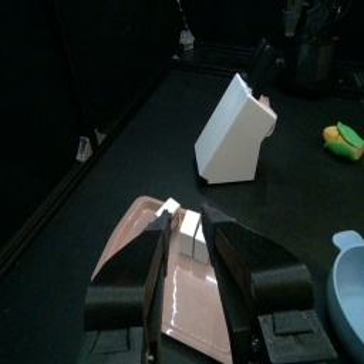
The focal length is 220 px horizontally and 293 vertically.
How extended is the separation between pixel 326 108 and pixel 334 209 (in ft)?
0.941

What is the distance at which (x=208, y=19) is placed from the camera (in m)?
0.746

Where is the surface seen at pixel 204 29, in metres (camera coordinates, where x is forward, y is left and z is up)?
(0.768, -0.074, 0.402)

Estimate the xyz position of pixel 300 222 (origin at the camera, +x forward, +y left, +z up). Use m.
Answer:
(0.375, -0.200, -0.049)

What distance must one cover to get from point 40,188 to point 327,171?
54.8cm

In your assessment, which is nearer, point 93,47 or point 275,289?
point 275,289

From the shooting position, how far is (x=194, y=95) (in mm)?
636

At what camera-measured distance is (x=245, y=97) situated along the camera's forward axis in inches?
13.74

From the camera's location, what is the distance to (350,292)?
0.299 metres

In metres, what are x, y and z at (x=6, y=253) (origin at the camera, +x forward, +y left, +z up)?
(0.342, 0.274, -0.082)

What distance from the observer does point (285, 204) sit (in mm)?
399

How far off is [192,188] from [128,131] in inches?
8.33

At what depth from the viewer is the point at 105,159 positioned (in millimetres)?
481

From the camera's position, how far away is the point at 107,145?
19.93 inches

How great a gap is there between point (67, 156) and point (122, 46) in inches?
9.42

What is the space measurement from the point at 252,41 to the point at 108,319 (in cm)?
80.0

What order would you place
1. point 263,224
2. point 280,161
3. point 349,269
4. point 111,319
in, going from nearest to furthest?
1. point 111,319
2. point 349,269
3. point 263,224
4. point 280,161

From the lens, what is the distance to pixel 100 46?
463mm

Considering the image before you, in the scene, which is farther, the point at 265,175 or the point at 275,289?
the point at 265,175

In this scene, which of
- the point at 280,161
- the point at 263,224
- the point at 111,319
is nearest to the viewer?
the point at 111,319

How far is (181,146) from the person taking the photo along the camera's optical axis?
50.2 cm

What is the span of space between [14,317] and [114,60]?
1.357ft
